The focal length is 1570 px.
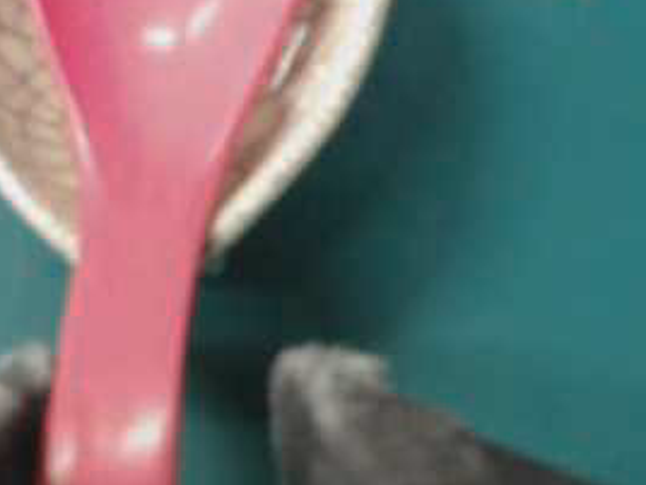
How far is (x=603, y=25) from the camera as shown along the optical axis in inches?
9.35

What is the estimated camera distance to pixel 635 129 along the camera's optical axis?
226mm

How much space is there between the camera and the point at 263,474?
0.19 meters

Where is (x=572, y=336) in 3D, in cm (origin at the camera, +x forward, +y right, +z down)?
(20.5, 3.2, 1.2)

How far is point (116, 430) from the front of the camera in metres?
0.16

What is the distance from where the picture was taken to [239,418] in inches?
7.67

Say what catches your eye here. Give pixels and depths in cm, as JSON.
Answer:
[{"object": "spoon", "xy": [145, 100], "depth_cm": 19.1}]

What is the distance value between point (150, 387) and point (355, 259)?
0.06 metres

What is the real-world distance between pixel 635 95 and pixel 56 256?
0.282ft

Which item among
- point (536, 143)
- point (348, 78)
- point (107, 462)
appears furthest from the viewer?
point (536, 143)

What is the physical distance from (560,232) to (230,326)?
4.7cm

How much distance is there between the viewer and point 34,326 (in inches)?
7.89

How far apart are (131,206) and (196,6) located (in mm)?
39

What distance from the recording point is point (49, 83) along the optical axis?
8.31 inches

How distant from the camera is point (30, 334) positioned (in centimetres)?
19.9

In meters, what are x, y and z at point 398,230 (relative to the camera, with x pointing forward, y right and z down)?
(0.213, 0.010, -0.002)

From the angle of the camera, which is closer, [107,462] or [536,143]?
[107,462]
